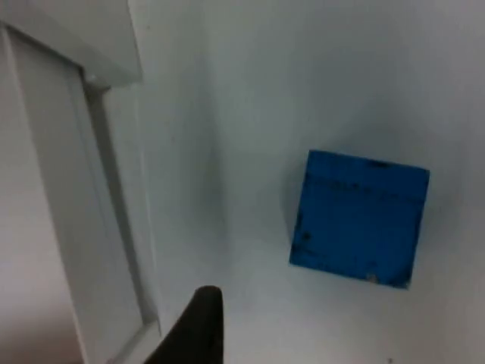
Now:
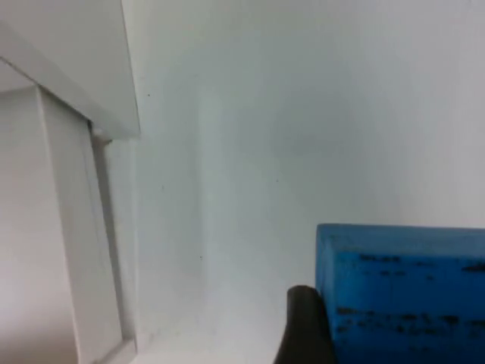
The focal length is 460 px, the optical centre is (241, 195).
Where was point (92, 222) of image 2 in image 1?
[94, 190]
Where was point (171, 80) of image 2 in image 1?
[175, 7]
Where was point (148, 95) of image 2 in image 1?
[149, 28]
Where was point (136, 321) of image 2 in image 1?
[157, 298]
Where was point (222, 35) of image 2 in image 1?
out of view
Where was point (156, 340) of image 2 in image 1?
hidden
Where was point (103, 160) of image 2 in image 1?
[102, 113]
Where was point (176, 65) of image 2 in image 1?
out of view
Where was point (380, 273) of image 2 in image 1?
moved
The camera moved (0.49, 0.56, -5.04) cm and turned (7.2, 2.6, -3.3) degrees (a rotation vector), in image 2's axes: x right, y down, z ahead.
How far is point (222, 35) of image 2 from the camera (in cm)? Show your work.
In image 1: out of view, so can't triangulate
Depth ≈ 31.8 cm
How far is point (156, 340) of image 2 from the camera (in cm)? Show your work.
In image 1: hidden, so can't triangulate
Depth ≈ 29.0 cm
